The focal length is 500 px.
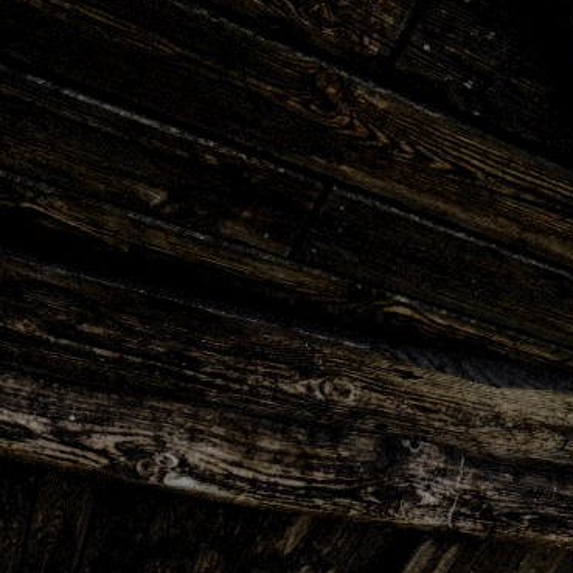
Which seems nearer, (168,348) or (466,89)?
(466,89)

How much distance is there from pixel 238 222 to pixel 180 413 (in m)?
0.74

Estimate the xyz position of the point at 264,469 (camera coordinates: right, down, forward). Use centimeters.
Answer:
(-8, 68, 183)

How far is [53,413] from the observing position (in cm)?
167

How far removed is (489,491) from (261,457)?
985mm

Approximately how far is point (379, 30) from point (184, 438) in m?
1.42

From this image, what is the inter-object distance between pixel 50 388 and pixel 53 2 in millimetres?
1173

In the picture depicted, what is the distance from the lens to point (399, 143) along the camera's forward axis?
1.39 m

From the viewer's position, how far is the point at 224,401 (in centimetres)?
179

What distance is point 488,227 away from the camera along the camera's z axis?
159 cm

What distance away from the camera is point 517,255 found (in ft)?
5.46

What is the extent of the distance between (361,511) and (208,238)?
1.24 m

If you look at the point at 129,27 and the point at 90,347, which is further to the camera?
the point at 90,347

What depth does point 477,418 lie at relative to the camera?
197 cm

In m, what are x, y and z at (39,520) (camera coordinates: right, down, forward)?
(-1.03, 0.98, 2.03)

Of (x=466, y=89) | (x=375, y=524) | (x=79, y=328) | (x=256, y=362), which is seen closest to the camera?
(x=466, y=89)

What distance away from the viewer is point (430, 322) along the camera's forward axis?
1.83 m

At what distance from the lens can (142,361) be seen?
168cm

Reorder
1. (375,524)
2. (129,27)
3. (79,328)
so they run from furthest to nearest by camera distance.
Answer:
(375,524) > (79,328) > (129,27)

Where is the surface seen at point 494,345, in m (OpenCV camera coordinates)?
(0.79, 0.23, 1.93)

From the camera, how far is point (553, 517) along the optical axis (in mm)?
2184

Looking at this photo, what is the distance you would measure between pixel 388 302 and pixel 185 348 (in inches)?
28.5

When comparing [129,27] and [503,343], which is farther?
[503,343]
